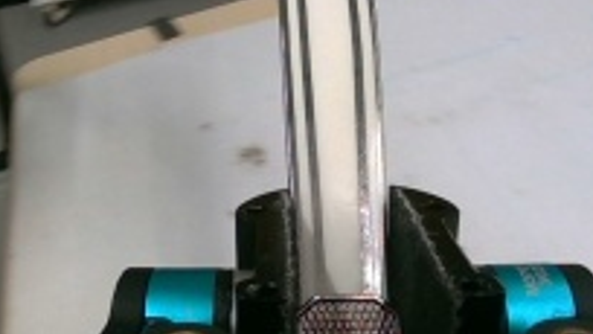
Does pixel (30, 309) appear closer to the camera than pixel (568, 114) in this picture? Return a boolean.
True

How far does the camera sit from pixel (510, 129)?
42.5 centimeters

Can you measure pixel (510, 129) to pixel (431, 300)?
36.6 centimeters

